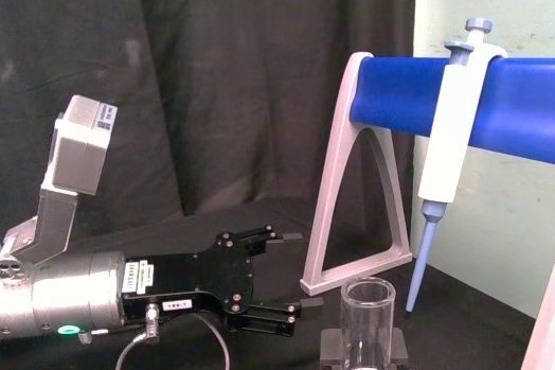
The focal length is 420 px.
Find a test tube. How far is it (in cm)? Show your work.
Pixel: (368, 348)
Opposite edges: (340, 352), (391, 352)
Span in pixels = 391 - 340 = 51 px
Actual span ≈ 1.8 cm
Depth = focal length × actual span / span in pixels = 420 × 1.8 / 51 = 14.8 cm
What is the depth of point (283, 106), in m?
0.784
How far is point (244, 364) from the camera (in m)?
0.403
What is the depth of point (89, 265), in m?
0.304
